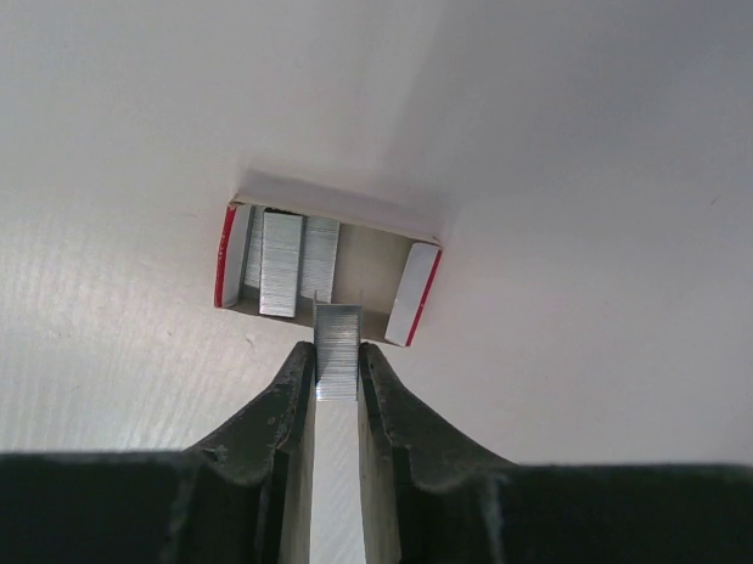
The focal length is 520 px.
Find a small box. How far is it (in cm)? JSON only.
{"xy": [366, 231], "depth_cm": 17.0}
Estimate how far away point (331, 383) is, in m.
0.144
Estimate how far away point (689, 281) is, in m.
0.177
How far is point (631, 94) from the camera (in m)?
0.152
